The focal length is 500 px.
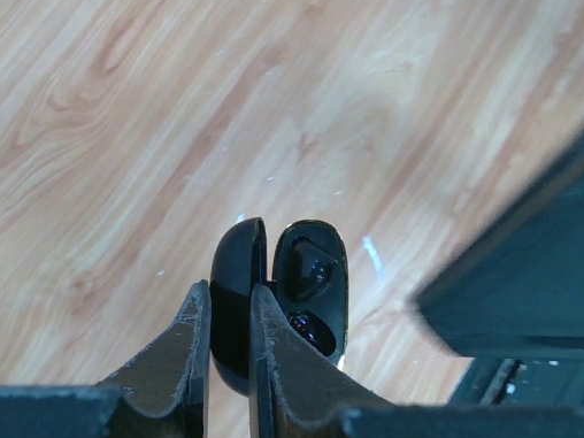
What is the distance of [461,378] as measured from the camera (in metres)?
0.398

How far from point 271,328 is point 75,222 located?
0.915 feet

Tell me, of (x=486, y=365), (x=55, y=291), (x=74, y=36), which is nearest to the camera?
(x=55, y=291)

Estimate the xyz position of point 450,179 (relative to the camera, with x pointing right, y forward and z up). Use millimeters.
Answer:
(124, 413, 31)

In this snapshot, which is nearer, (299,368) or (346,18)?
(299,368)

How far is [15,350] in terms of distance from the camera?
0.324 meters

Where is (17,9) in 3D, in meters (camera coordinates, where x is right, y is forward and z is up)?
(-0.202, 0.350, 0.155)

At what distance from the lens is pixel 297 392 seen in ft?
0.252

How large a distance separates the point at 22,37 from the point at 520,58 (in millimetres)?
398

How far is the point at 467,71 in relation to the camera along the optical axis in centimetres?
42.8

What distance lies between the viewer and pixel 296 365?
89mm

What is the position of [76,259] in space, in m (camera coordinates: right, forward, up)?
(-0.154, 0.340, -0.029)

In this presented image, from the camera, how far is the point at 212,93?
377 mm

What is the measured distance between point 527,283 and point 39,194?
33.1 cm

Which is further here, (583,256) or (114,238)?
(114,238)

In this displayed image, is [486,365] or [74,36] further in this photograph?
[486,365]

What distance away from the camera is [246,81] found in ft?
1.260

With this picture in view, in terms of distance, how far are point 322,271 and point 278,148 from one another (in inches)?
9.61

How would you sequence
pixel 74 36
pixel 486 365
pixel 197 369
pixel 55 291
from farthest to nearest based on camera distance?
pixel 486 365 > pixel 74 36 > pixel 55 291 > pixel 197 369

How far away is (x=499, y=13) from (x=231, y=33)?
22.8cm

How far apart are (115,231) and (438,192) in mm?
252

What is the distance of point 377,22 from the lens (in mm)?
415

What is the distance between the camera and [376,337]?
38.5 cm
